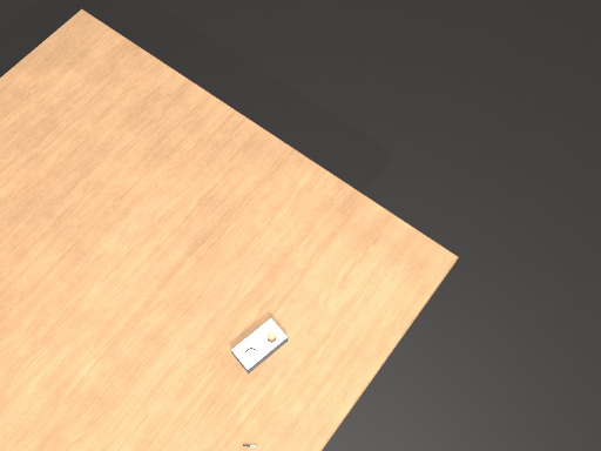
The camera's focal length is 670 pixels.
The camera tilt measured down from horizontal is 65°.
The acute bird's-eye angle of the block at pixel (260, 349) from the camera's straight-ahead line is 48°.
